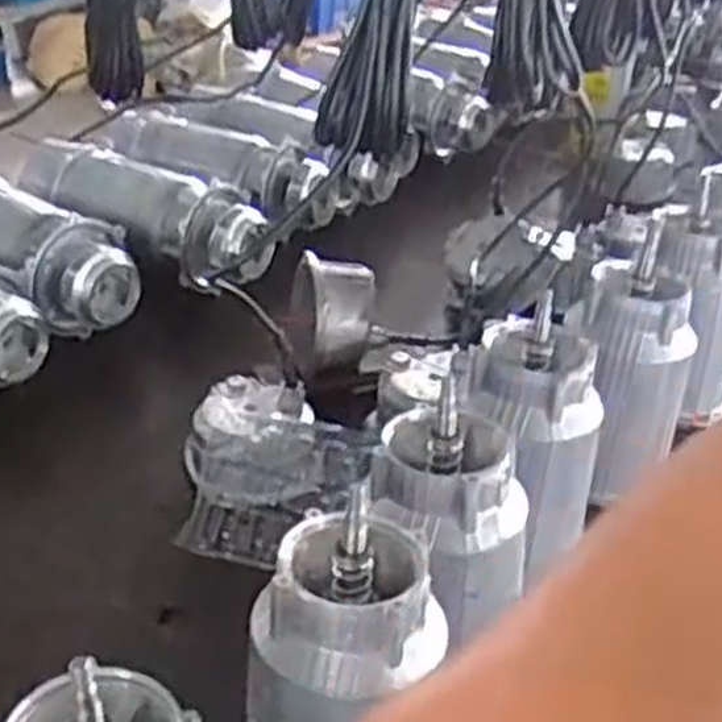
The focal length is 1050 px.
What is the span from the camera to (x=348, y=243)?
159.4 centimetres

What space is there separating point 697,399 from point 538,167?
34.61 inches

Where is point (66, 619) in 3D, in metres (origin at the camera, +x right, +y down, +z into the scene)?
(-0.240, 0.211, 0.850)

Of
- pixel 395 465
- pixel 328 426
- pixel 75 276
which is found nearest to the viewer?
pixel 395 465

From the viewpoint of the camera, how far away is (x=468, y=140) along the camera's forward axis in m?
1.906

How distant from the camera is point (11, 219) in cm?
124.6

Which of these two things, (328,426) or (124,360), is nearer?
(328,426)

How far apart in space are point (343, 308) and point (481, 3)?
1.207 m

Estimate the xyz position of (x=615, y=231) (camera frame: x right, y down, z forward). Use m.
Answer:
(0.362, -0.186, 1.523)

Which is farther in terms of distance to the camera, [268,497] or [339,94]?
[268,497]

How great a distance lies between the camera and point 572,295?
1423mm

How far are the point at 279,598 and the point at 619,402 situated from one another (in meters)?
0.480

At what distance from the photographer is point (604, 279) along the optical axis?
0.999 m

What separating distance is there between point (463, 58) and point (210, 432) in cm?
120.6

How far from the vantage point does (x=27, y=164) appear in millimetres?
1423

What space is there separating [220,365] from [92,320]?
173mm

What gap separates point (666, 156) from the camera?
1.822m

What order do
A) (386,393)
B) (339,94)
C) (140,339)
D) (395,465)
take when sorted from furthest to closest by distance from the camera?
(140,339)
(386,393)
(339,94)
(395,465)

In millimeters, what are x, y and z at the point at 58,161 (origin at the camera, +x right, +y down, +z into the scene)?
(-421, -278, 1432)

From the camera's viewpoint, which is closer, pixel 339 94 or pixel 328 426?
pixel 339 94

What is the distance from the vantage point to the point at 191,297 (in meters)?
1.323

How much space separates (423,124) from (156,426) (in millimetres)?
930

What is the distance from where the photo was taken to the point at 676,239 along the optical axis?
112.0 cm
